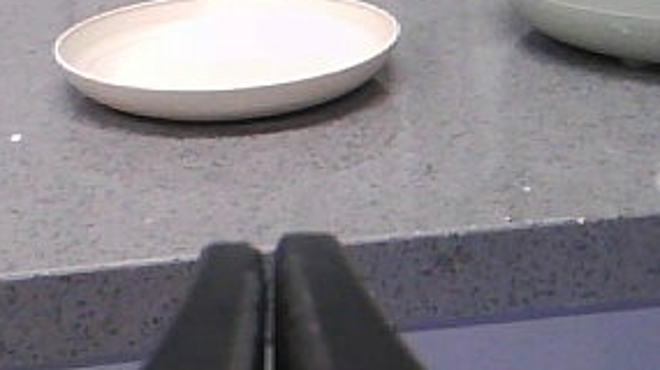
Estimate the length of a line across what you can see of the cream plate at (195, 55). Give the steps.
Physical size ≈ 18.8 cm
Endpoints: (54, 55), (387, 55)
Size in the image = 387 − 54 = 333 px
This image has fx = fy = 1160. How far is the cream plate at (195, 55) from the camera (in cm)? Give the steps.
Depth = focal length × physical size / size in the image = 1160 × 18.8 / 333 = 65.5 cm
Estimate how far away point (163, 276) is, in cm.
45.3
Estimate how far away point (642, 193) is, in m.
0.49
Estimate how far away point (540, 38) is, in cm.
70.7
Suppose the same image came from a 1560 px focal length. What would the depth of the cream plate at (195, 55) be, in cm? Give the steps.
Depth = focal length × physical size / size in the image = 1560 × 18.8 / 333 = 88.1 cm
